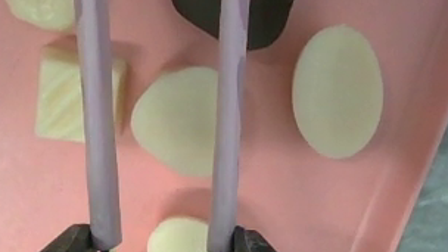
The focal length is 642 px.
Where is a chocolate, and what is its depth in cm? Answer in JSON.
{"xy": [184, 119], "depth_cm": 18.9}
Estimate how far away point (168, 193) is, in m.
0.213
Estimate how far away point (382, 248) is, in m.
0.222
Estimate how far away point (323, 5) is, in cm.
19.8
